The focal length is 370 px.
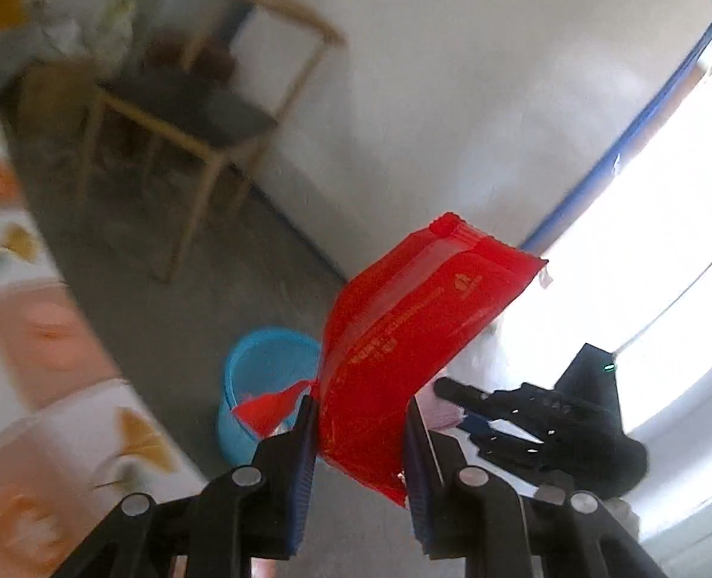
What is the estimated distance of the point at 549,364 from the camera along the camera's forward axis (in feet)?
6.464

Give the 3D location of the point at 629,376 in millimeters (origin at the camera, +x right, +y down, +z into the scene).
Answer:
(1598, 471, 1681)

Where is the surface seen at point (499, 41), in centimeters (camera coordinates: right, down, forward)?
(42.2, -75.0, 86.7)

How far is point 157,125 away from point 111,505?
72.3cm

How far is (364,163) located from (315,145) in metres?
0.200

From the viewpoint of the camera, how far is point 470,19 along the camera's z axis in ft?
2.890

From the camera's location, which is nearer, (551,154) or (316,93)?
(551,154)

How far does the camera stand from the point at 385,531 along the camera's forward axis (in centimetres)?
74.3

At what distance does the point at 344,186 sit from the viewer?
120.2 cm

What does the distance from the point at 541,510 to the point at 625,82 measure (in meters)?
1.192

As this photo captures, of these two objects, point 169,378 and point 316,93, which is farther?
point 316,93

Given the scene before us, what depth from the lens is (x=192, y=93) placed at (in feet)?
2.514

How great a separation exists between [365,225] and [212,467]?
0.857 meters

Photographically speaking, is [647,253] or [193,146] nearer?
[193,146]

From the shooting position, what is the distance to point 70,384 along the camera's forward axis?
17.9cm

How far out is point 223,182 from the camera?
4.303 feet

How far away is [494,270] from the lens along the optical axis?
10.7 cm

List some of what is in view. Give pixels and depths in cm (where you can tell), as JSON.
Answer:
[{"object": "blue mesh bin", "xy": [262, 378]}, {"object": "wall", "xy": [443, 97], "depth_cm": 98.7}, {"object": "wooden chair", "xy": [208, 109], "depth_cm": 74.4}, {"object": "red foil wrapper", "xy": [407, 336], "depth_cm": 10.4}]
